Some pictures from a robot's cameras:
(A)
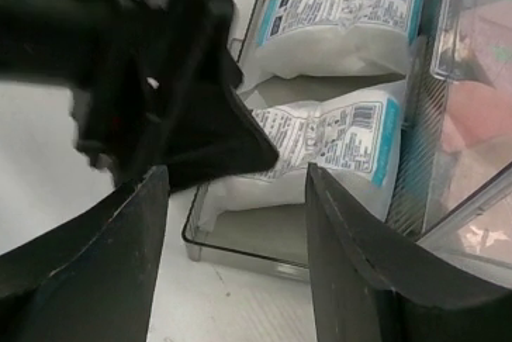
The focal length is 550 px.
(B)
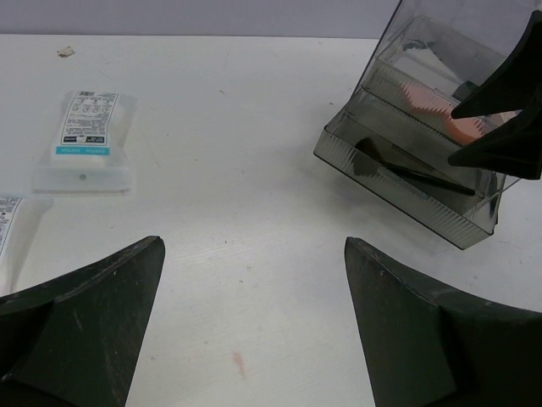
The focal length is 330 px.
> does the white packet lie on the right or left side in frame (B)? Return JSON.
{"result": "left"}
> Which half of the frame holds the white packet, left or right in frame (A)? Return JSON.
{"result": "right"}
